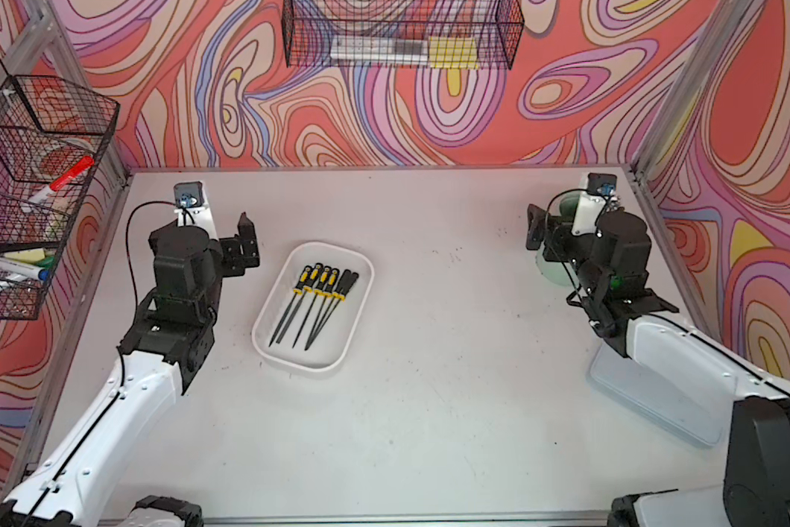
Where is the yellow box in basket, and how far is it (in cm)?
(466, 50), 93.1 cm
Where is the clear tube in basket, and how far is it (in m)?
(414, 50), 0.832 m
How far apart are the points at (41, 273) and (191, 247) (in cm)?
23.2
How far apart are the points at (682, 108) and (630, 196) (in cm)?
20.4
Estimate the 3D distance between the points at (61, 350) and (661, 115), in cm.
128.4
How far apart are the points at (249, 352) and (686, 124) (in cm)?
97.0
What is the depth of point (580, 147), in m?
1.243
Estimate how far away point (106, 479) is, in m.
0.459
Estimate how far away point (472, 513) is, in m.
0.806
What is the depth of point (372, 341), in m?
0.970
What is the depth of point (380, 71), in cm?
108.8
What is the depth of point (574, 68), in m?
1.082
